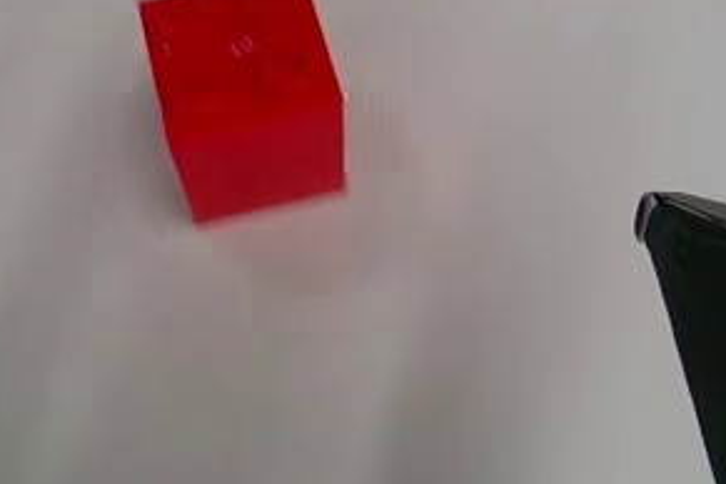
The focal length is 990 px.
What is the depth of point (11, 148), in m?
0.208
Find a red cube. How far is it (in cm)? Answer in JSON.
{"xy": [243, 71], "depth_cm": 16.9}
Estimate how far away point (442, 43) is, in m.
0.211
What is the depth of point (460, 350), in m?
0.178
